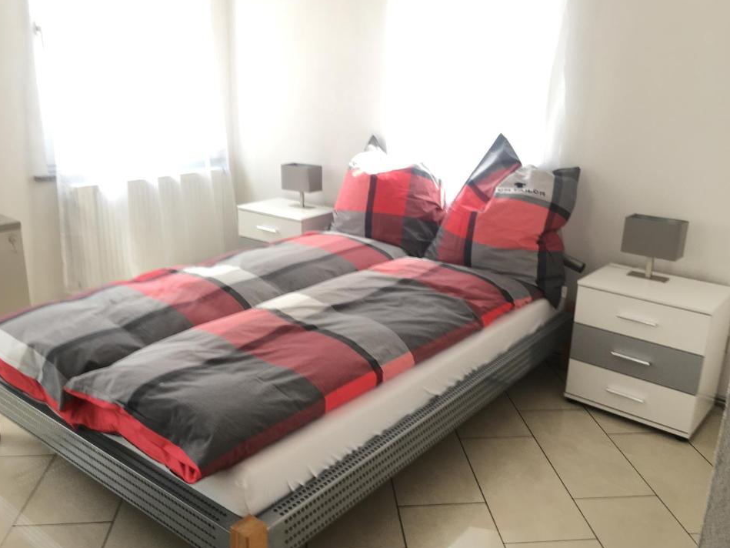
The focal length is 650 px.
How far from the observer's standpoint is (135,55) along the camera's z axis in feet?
12.0

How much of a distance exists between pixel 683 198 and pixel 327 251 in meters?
1.52

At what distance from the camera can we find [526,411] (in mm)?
2672

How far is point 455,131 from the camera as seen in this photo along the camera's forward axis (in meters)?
3.27

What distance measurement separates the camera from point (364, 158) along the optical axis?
3.40 metres

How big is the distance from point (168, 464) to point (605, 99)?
2.27m

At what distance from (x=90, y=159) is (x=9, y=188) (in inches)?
17.0

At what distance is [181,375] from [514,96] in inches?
81.3

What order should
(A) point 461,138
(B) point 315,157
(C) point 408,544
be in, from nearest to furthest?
(C) point 408,544 < (A) point 461,138 < (B) point 315,157

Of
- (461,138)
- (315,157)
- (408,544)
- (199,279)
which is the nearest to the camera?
(408,544)

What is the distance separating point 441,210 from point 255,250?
939 mm

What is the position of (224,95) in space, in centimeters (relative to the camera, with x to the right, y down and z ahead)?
(-92, -116, 426)

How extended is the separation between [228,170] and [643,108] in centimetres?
258

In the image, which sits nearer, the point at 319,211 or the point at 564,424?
the point at 564,424

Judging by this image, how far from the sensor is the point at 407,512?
2046 millimetres

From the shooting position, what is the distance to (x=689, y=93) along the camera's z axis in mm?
2558

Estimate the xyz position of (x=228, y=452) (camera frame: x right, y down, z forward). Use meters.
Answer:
(-0.32, 0.42, 1.52)

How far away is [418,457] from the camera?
87.8 inches

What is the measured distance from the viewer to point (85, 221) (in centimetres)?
359

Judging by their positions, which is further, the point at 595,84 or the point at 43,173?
the point at 43,173

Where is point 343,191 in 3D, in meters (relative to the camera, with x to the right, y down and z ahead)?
(-0.11, -0.43, 3.38)

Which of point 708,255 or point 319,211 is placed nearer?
point 708,255

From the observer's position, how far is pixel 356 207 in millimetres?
3267
